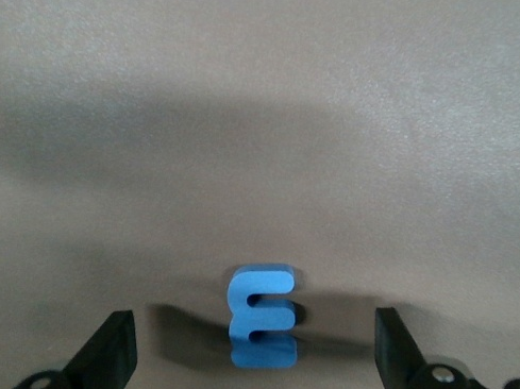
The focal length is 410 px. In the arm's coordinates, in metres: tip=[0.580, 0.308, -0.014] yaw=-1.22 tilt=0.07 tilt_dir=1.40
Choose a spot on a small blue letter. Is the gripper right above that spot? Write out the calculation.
Small blue letter: at (257, 344)
Spot straight below the gripper: (255, 315)
Offset right in the image ≈ 0.002 m
Offset up in the image ≈ -0.004 m
Image right, in the arm's axes = (cos(yaw), sin(yaw)) = (cos(-1.22), sin(-1.22)) = (0.344, -0.939)
Image up, in the arm's axes = (-sin(yaw), cos(yaw)) = (0.939, 0.344)
Move = offset right × image right + offset up × image up = 0.002 × (0.344, -0.939) + (-0.004) × (0.939, 0.344) = (-0.003, -0.003) m
Goal = tip + move = (0.580, 0.308) + (-0.003, -0.003) = (0.577, 0.305) m
Distance to move = √((-0.003)² + (-0.003)²) = 0.004 m
Lined up (within 0.02 m)? 0.004 < 0.02, so yes
